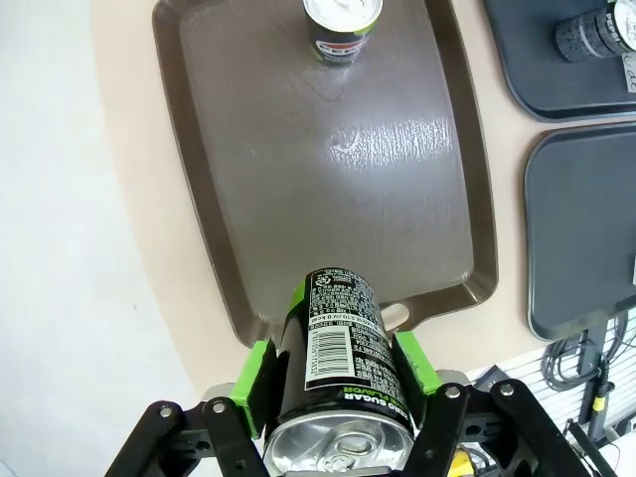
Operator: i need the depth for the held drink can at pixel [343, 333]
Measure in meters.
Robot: 0.131 m.
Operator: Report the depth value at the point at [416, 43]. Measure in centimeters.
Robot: 30.0 cm.
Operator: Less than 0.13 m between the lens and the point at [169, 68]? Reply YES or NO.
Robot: NO.
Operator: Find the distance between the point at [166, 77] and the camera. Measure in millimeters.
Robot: 286 mm.
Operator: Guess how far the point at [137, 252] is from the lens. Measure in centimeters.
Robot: 36.6 cm.
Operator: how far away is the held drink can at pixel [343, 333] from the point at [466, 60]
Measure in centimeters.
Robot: 29.2 cm.
